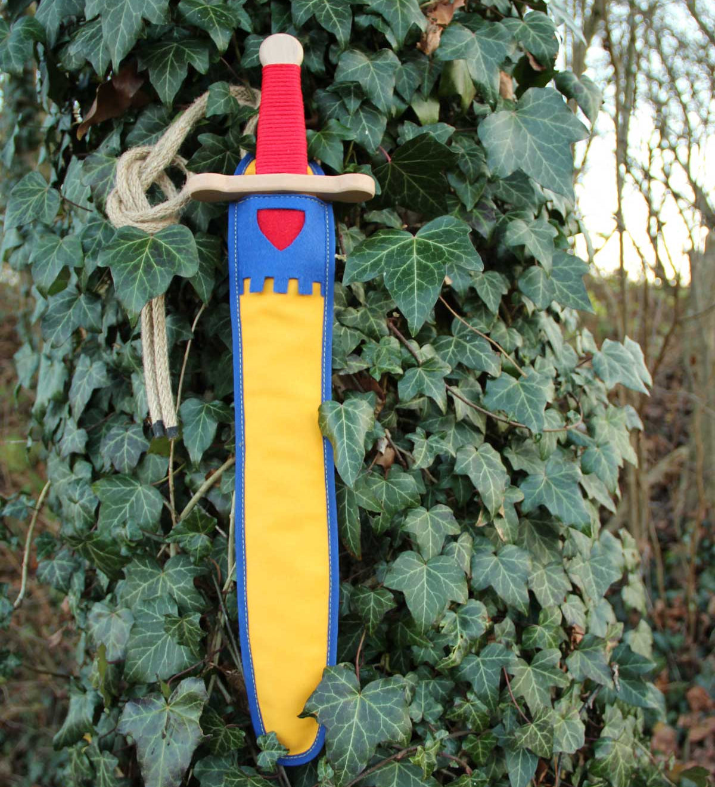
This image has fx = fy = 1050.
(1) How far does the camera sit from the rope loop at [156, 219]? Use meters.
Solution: 0.775m
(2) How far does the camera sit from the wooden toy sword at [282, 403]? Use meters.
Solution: 0.747m
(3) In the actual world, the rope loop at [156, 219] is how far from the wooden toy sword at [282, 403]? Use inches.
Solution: 6.6in
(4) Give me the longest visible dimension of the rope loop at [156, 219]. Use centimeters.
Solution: 25.3cm
